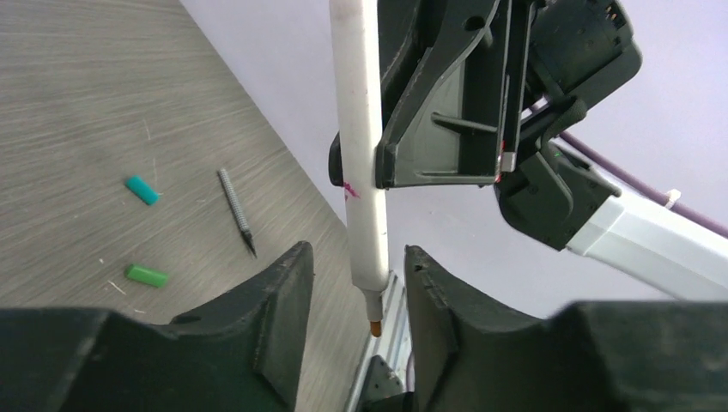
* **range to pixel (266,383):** 6.9 cm.
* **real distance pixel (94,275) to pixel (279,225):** 24.3 cm.
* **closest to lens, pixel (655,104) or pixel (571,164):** Pixel (571,164).
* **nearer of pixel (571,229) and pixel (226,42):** Pixel (571,229).
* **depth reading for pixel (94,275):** 28.8 cm.
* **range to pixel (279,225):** 50.9 cm.
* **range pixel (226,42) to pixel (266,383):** 65.4 cm.
